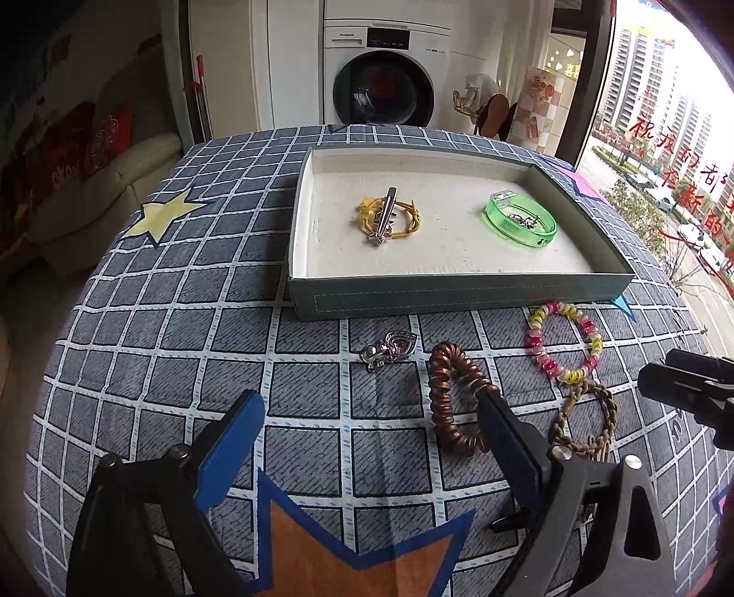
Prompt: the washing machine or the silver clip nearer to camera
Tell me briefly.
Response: Pretty sure it's the silver clip.

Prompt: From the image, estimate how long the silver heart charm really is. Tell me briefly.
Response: It's about 3 centimetres long.

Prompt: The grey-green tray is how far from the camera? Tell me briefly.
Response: I'd say 17 centimetres.

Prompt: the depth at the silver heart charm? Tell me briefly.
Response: The depth is 16 centimetres.

